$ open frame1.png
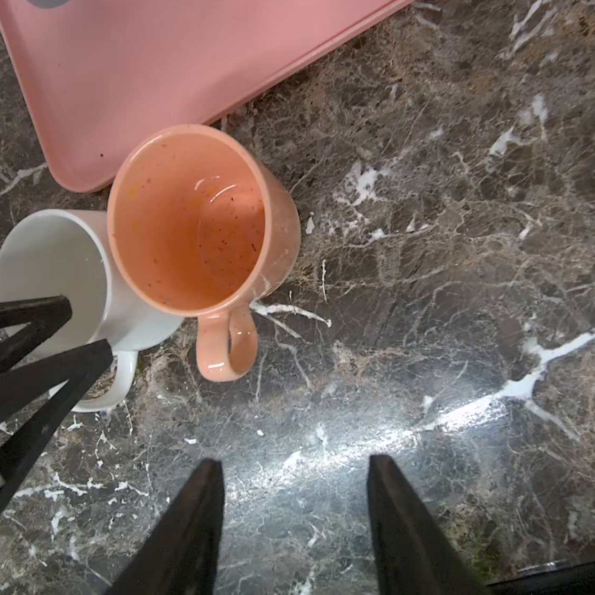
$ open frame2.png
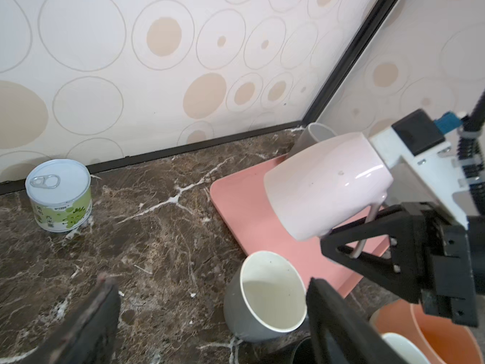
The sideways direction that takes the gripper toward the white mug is right.
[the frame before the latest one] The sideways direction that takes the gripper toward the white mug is left.
